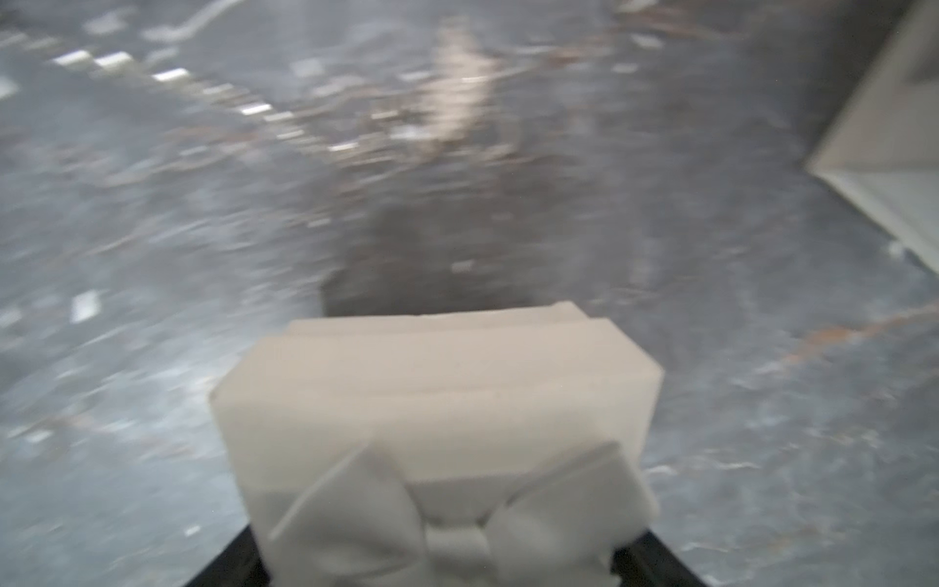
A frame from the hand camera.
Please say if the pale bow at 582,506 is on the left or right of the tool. Easy: right.
